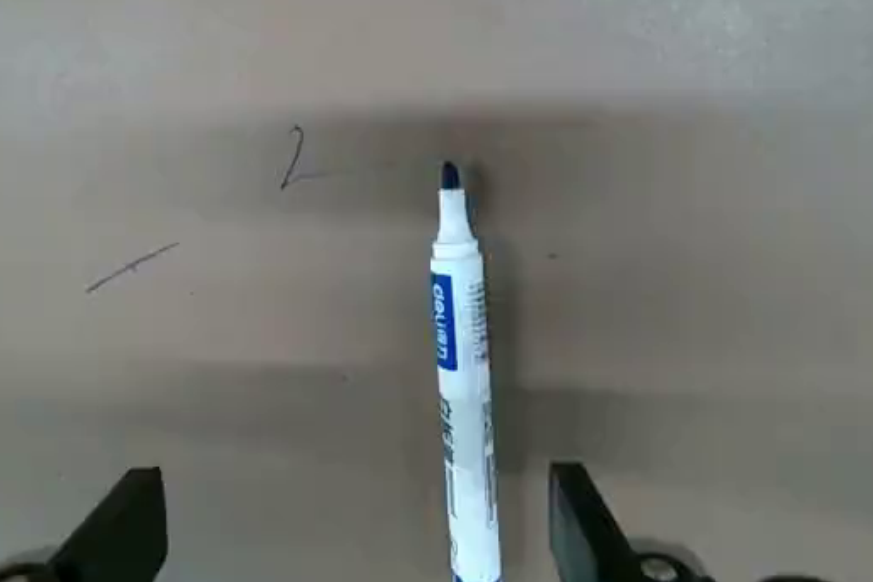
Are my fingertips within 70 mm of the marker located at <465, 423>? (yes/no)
yes

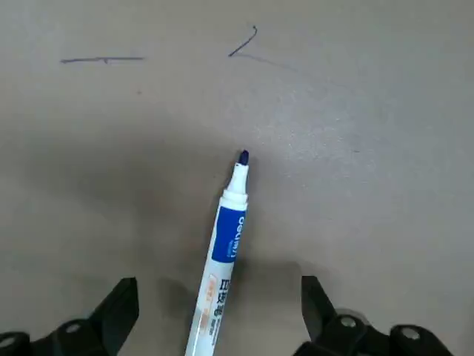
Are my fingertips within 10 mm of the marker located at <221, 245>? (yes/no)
no

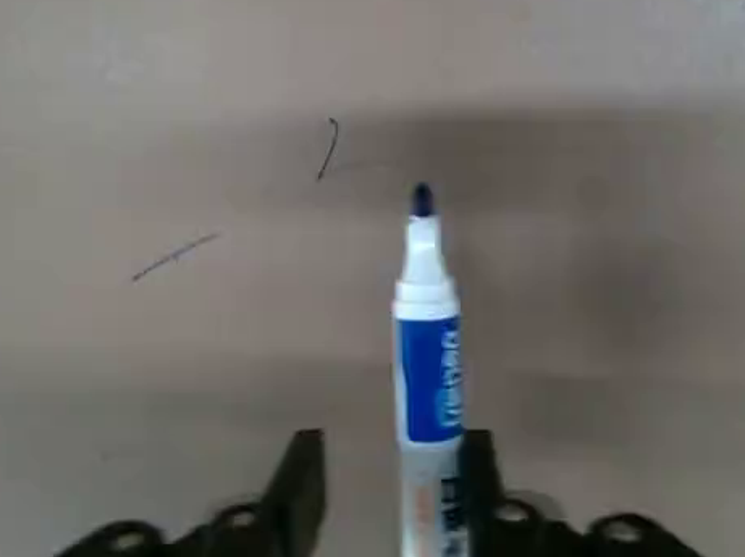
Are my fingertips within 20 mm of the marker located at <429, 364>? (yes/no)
no

